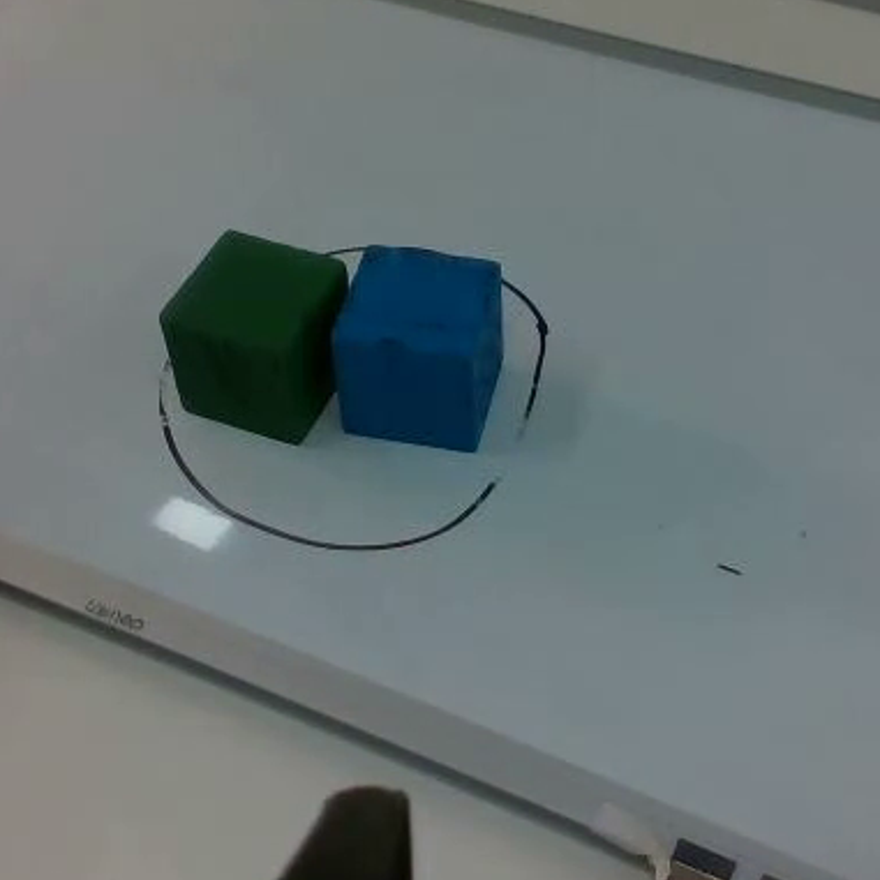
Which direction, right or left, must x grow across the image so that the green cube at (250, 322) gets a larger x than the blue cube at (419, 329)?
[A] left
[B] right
[A]
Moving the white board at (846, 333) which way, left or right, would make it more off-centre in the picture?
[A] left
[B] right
[B]
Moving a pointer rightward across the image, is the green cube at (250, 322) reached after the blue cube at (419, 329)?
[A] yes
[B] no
[B]
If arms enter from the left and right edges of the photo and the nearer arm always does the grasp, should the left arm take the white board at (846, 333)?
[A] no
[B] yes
[A]
